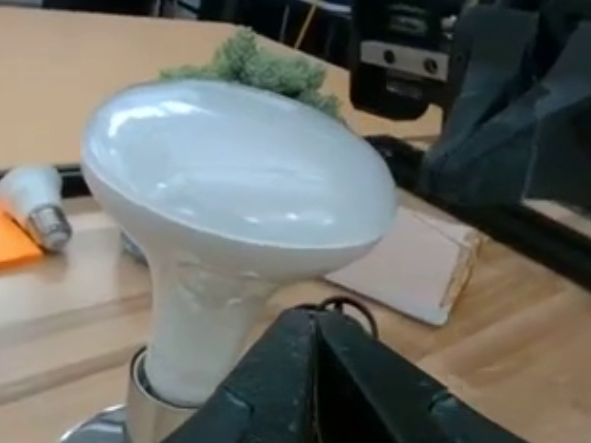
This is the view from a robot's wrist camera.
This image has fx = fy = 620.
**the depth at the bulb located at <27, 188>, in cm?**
42.2 cm.

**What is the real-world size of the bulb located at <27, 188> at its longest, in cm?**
Around 6.0 cm, longest side.

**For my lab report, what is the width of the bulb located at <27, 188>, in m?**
Roughly 0.038 m.

